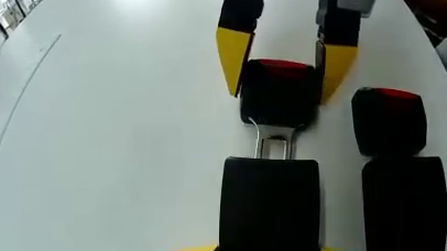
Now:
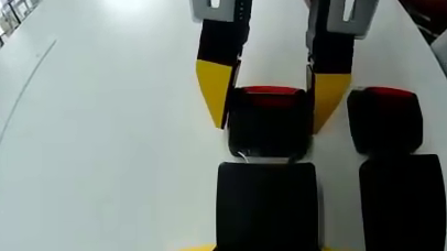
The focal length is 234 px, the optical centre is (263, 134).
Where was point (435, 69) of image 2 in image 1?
[440, 71]
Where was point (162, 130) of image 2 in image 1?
[166, 124]
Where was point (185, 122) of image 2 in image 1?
[189, 117]
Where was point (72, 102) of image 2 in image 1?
[76, 95]
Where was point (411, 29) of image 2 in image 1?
[416, 27]
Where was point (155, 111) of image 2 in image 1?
[159, 105]
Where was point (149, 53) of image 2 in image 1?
[154, 47]
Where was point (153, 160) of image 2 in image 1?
[156, 153]
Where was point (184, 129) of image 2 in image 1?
[188, 123]
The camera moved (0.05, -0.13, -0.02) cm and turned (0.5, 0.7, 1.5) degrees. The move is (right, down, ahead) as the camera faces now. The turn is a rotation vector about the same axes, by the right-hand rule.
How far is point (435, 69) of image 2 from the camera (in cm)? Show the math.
Match in image 1: (440, 71)
Lens distortion: too large to triangulate
Depth by eye: about 19.5 cm
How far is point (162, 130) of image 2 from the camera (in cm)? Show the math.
Match in image 1: (166, 124)
Lens distortion: too large to triangulate
Depth by eye: about 15.7 cm
